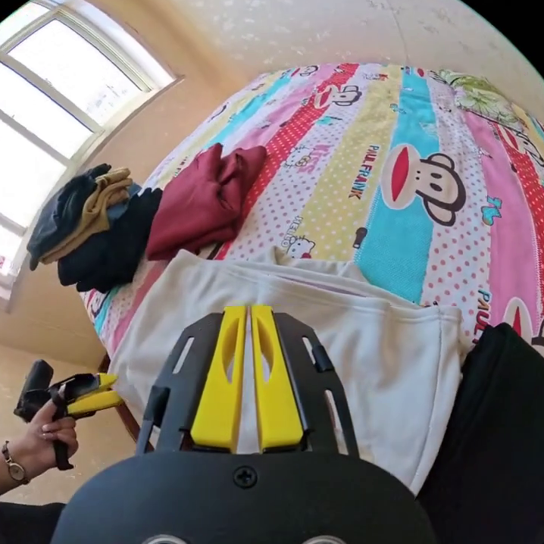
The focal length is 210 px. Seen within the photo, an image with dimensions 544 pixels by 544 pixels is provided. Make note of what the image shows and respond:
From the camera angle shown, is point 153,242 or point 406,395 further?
point 153,242

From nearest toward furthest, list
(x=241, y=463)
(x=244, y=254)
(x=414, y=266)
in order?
(x=241, y=463), (x=414, y=266), (x=244, y=254)

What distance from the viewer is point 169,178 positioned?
704 mm

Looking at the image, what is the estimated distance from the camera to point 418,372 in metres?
0.172

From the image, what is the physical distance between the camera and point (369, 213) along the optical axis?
0.335 meters

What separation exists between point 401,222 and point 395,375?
0.236m

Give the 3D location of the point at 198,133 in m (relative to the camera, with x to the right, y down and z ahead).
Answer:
(-0.310, -0.659, 0.851)

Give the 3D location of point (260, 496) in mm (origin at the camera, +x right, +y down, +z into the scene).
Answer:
(-1, 51, 30)

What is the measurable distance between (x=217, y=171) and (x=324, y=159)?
243 millimetres

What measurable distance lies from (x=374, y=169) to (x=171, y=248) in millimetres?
451

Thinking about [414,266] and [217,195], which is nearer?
[414,266]

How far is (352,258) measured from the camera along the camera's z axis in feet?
1.012

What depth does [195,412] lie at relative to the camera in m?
0.055

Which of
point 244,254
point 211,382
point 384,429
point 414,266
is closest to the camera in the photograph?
point 211,382

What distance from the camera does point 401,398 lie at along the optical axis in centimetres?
16.5

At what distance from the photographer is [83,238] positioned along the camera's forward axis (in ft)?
1.226

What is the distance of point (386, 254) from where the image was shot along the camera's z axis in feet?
0.962

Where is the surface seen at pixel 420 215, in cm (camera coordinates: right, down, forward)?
(24.1, -10.1, 30.0)

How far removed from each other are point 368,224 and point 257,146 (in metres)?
0.362

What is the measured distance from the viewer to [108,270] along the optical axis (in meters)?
0.459

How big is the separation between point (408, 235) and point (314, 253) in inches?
5.99

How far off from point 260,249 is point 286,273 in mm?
115

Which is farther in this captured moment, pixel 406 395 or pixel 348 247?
pixel 348 247
